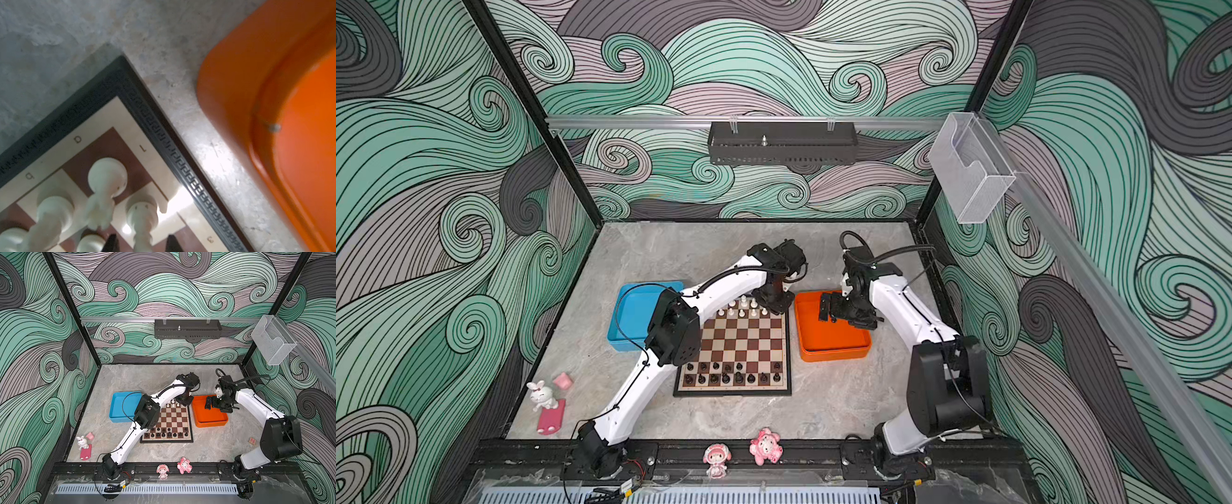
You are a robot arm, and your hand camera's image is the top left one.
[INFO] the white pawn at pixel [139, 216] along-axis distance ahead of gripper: 1.0 centimetres
